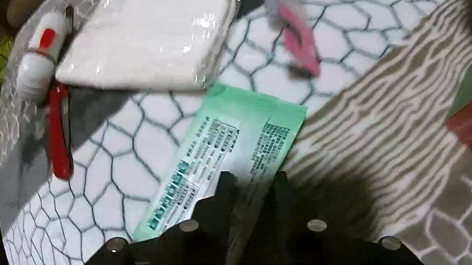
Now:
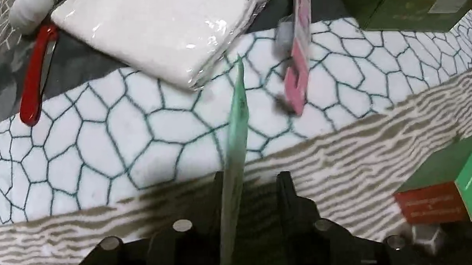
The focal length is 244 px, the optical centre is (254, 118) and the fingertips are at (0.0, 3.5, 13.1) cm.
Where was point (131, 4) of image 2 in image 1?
[121, 37]
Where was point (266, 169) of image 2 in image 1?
[302, 139]
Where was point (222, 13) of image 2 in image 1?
[206, 10]
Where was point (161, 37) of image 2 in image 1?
[158, 53]
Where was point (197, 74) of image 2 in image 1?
[201, 70]
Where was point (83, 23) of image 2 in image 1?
[86, 71]
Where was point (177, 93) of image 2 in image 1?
[191, 97]
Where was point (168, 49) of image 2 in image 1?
[167, 60]
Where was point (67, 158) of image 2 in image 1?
[107, 196]
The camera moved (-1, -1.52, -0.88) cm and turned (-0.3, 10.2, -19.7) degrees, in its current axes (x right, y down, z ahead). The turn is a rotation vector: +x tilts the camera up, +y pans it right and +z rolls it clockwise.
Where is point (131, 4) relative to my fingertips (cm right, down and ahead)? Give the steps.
In image 1: (121, 37)
Lens distortion: too large to triangulate
Depth by eye ≈ 15.9 cm
Right of the camera ≈ -9.7 cm
Down from the camera ≈ -9.0 cm
From the fingertips = (right, down, depth) - fingertips = (-9.7, -9.0, 15.9) - (0.0, 3.5, 13.1) = (-9.7, -12.5, 2.8) cm
Between the fingers? no
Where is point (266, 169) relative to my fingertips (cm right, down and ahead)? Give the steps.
In image 1: (302, 139)
Lens distortion: small
With the camera's turn undone = (302, 139) rotated by (0.3, -10.2, 19.7) degrees = (249, 145)
Shift in y = 145 - 169 = -24 px
Pixels from centre = 145 - 118 = 27 px
Depth = (focal length × move down - pixels from centre × move ahead) / shift = (244 × (-1.52) - 27 × (-0.88)) / (-24) = (-370.88 - (-23.76)) / (-24) = -347.12 / (-24) = 14.5 cm
Right of the camera = (x - centre x) × depth / focal length = (266 - 254) × 14.5 / 244 = 0.7 cm
Down from the camera = (y - centre y) × depth / focal length = (169 - 118) × 14.5 / 244 = 3.0 cm
From the fingertips = (right, down, depth) - fingertips = (0.7, 3.0, 14.5) - (0.0, 3.5, 13.1) = (0.7, -0.5, 1.4) cm
Between the fingers? maybe
